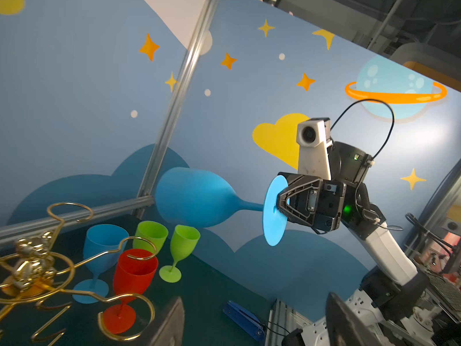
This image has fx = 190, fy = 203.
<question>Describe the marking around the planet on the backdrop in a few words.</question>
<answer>An orange ring</answer>
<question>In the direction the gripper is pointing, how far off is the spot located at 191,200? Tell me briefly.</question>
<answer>Looks like 15.3 cm.</answer>
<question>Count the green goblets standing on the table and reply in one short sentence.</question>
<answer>There are two green goblets.</answer>
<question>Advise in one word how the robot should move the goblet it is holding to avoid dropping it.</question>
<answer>Gently</answer>
